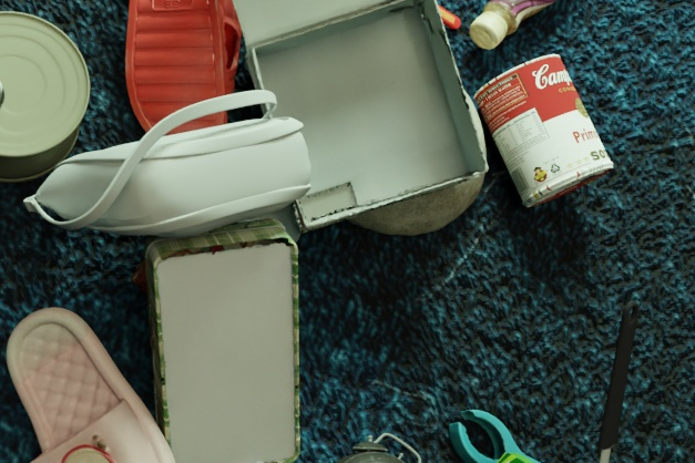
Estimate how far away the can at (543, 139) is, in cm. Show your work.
Endpoints: (511, 68), (571, 191)
Actual size ≈ 12.9 cm
Size in pixels = sqrt((571 - 511)^2 + (191 - 68)^2) = 137 px
Focal length ≈ 1020 px
Distance from the camera = focal length * actual size / size in pixels = 1020 * 12.9 / 137 = 96.0 cm
